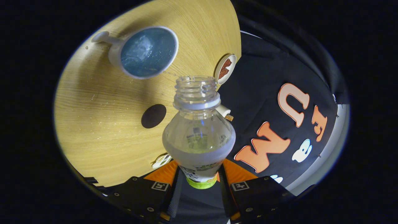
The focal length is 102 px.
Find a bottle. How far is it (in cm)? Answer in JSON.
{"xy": [199, 136], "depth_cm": 7.3}
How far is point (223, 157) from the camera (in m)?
0.08
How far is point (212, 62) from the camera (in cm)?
39.1
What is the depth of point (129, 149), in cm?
29.9
